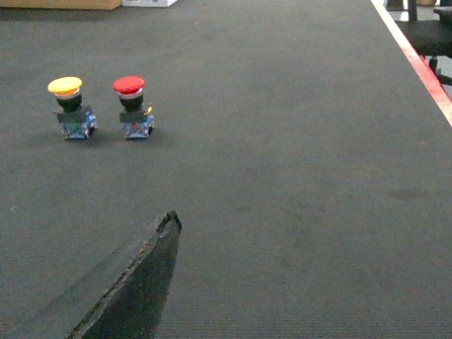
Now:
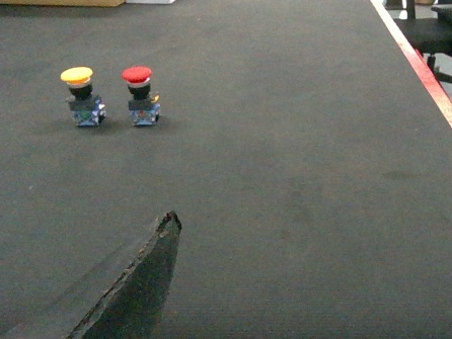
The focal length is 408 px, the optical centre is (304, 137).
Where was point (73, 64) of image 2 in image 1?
[63, 72]
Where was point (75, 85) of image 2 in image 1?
[63, 96]
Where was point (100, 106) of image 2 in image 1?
[91, 118]
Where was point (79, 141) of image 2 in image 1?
[68, 155]
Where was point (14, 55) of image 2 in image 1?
[5, 61]
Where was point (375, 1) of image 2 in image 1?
[377, 3]
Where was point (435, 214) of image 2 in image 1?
[445, 237]
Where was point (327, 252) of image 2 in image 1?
[331, 282]
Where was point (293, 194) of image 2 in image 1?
[294, 215]
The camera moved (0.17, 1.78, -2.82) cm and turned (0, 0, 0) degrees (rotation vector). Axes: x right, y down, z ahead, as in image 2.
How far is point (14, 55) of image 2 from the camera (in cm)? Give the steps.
Same point in image 1: (5, 61)
Lens distortion: small
With the camera's turn undone = (5, 61) rotated by (0, 0, 0) degrees = (5, 61)
Shift in x = 5 - 14 = -9 px, too small to triangulate
Depth ≈ 83.1 cm
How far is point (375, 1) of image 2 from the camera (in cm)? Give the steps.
Same point in image 1: (377, 3)
Lens distortion: small
With the camera's turn undone = (377, 3) rotated by (0, 0, 0) degrees = (377, 3)
Shift in x = 377 - 375 = 2 px, too small to triangulate
Depth ≈ 126.7 cm
